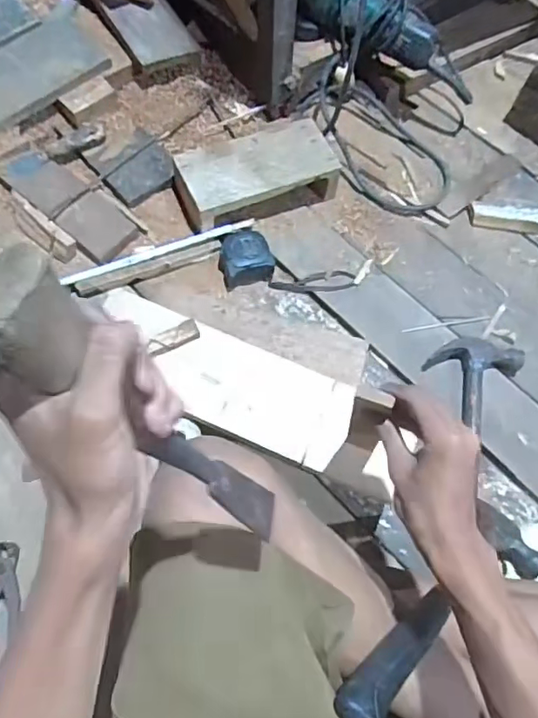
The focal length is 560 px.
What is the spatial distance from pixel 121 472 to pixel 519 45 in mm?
1124

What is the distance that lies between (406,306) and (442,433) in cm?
39.8

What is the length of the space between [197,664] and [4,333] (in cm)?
30.4

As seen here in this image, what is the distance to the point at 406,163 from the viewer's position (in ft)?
2.93

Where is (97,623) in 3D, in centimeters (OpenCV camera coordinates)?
(-8.6, 13.3, 28.4)

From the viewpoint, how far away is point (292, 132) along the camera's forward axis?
32.66 inches

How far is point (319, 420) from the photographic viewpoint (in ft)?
2.05

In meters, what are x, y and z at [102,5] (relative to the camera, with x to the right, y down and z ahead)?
(-0.250, -0.530, 0.847)

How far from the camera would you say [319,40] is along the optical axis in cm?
88.5

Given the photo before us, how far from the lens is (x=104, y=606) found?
0.933 feet

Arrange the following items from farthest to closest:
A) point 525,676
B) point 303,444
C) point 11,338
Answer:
point 303,444 → point 525,676 → point 11,338

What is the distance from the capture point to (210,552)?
442 mm

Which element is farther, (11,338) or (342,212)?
(342,212)

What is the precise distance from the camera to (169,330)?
63.8 cm

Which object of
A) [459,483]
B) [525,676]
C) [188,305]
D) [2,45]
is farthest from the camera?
[2,45]

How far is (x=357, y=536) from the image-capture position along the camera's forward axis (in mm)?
664

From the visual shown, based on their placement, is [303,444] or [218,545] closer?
[218,545]

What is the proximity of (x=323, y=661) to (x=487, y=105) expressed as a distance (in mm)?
917

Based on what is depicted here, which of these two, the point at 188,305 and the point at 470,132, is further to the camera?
the point at 470,132

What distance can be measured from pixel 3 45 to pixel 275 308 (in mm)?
565

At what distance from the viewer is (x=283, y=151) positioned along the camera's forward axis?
32.05 inches

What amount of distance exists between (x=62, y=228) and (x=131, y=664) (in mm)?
557

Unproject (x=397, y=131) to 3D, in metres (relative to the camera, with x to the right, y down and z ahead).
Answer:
(0.209, -0.370, 0.918)
